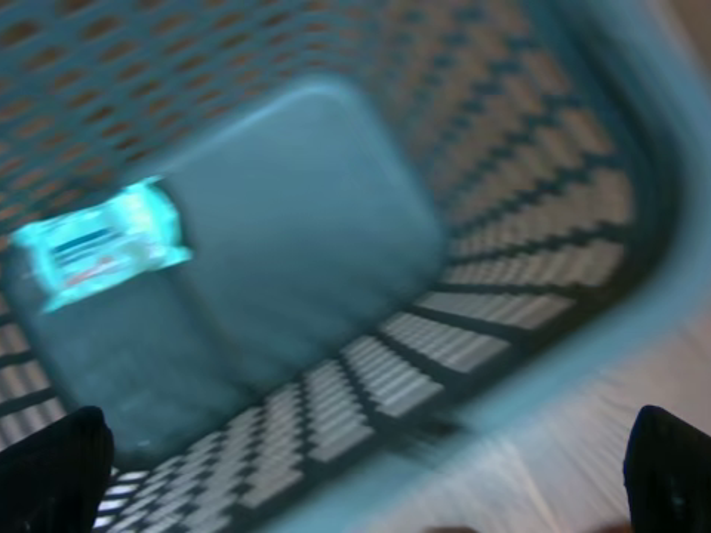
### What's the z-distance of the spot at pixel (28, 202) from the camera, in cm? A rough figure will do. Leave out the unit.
37

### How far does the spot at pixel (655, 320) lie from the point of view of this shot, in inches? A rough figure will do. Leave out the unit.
7

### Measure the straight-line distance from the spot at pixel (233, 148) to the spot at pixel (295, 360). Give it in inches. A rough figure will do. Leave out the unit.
8

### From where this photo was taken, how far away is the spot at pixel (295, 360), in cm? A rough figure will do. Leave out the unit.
41

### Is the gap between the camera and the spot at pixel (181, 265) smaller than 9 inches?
no

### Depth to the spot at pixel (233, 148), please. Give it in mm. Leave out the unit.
431

